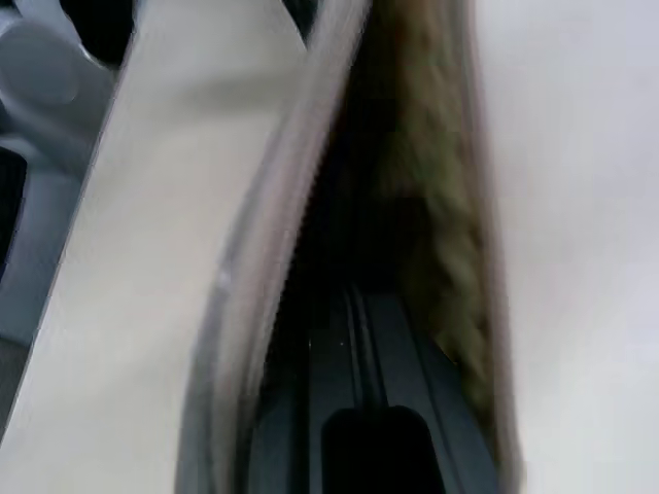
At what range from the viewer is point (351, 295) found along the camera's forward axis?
0.073 metres

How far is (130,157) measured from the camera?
0.182m

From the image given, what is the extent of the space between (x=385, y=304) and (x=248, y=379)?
2.7 cm

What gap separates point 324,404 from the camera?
0.193ft

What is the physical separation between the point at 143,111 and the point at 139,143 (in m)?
0.016

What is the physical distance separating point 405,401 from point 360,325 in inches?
0.55

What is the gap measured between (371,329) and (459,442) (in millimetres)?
21

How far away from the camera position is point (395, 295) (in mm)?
75

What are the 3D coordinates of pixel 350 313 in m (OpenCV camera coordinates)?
(0.005, 0.011, 0.070)

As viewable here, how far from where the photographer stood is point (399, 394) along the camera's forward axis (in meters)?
0.060

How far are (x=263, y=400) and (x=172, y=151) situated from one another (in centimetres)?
15.3

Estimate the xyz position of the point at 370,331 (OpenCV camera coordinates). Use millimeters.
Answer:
(8, 14, 67)

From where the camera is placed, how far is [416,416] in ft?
0.193

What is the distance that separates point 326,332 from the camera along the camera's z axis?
0.067m

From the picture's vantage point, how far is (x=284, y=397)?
0.061m

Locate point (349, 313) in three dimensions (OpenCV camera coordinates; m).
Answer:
(0.004, 0.011, 0.070)

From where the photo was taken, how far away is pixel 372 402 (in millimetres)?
60
